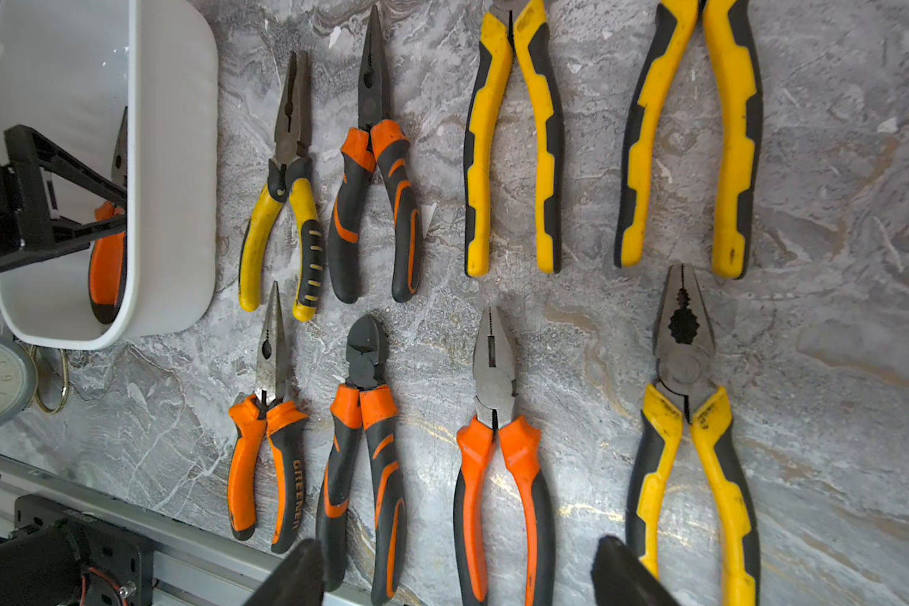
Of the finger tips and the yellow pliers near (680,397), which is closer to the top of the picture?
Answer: the yellow pliers near (680,397)
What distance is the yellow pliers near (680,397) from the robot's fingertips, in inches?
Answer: roughly 5.1 in
